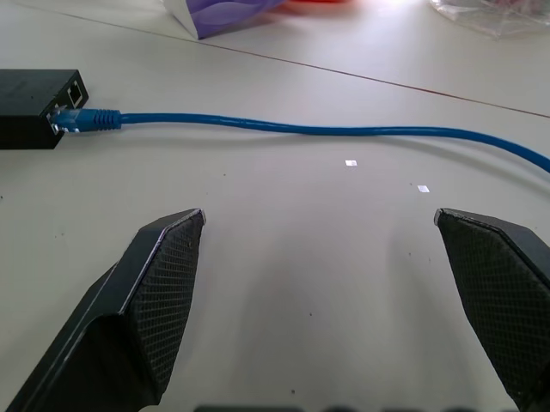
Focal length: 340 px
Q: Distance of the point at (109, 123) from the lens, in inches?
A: 6.0 inches
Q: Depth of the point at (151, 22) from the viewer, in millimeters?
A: 275 millimeters
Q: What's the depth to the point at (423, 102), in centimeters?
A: 19.4 centimeters
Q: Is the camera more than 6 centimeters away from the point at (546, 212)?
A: yep
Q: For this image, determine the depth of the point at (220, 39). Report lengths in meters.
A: 0.256 meters
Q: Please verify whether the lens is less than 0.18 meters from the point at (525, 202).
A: yep
